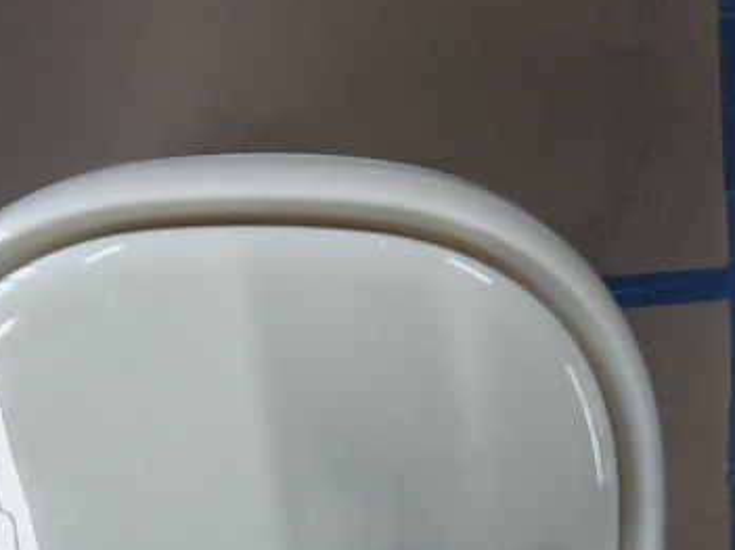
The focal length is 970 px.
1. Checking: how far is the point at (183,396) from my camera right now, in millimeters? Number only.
150
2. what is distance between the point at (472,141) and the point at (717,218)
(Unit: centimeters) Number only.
7.6
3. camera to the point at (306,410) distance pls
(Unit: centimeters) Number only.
15.1
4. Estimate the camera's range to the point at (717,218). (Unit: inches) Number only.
11.1
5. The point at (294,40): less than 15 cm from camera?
No
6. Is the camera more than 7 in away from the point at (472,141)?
Yes
